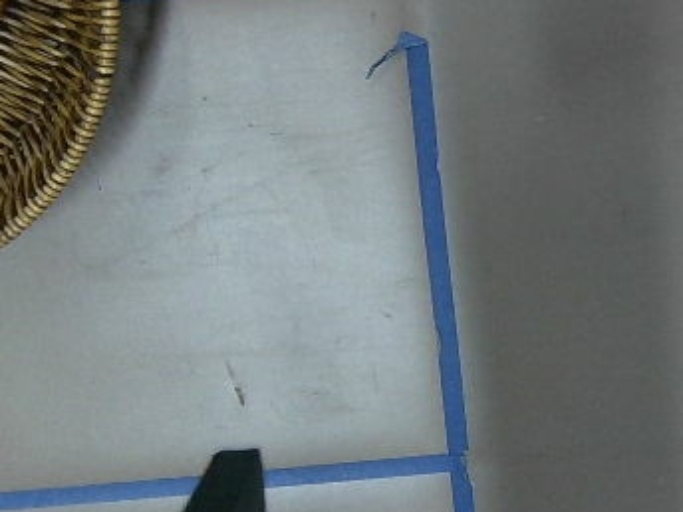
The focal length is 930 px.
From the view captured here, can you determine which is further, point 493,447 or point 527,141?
point 493,447

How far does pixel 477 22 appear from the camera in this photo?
39.3 cm

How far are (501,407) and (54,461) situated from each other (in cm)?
22.4

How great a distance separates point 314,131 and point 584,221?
0.130m

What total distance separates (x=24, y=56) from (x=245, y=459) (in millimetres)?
329

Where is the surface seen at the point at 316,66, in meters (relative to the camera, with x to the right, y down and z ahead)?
(-0.011, -0.084, 0.409)

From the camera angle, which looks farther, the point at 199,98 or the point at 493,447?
the point at 493,447

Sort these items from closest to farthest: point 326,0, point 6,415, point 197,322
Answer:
point 326,0, point 197,322, point 6,415

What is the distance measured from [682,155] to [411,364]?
0.527 ft

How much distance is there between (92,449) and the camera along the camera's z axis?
488mm

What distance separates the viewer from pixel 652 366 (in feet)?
1.433

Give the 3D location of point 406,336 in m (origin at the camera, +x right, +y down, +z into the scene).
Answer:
(0.031, 0.038, 0.447)

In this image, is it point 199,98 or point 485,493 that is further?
point 485,493

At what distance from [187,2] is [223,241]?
0.109 m

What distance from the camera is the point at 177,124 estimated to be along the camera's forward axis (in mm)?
426

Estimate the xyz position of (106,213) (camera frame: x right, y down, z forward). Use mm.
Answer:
(-107, -20, 445)

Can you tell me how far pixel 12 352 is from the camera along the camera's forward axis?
0.475 metres

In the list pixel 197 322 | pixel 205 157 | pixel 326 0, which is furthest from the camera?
pixel 197 322

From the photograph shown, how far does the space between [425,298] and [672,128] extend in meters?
0.138

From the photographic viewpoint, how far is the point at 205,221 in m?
0.440

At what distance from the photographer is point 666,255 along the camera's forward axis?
1.369 ft

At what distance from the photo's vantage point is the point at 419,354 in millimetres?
449

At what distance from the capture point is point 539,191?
1.361ft
